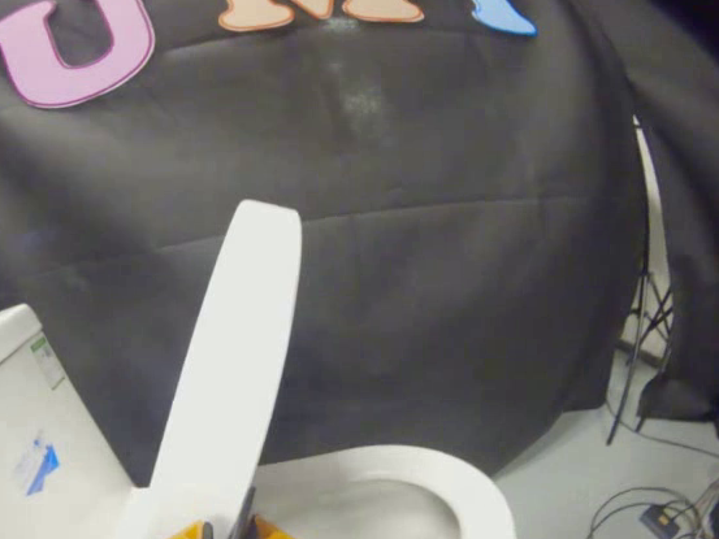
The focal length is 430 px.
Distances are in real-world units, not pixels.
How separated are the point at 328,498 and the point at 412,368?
37.2 cm

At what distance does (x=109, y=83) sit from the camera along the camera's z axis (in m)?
0.56

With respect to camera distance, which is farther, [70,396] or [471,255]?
[471,255]

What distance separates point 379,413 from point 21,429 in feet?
1.97

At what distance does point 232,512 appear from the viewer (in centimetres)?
11.1

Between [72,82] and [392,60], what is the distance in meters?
0.53

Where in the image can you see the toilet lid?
(228,361)

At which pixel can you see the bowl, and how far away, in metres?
[424, 531], 0.342 metres

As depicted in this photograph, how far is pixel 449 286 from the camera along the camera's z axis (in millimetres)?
716

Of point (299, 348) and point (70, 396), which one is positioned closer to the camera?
point (70, 396)

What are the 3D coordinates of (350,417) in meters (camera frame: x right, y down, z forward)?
(-0.008, 0.298, 0.720)

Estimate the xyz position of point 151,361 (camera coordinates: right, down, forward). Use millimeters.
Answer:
(-349, 173, 641)

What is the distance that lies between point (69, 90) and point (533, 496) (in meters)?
1.29

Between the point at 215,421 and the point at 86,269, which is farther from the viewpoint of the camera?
the point at 86,269

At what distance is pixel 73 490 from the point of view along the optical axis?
0.27 m

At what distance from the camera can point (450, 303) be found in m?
0.72

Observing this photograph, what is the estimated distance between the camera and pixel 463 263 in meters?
0.71

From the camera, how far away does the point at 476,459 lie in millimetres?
799

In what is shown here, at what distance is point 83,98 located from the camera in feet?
1.83
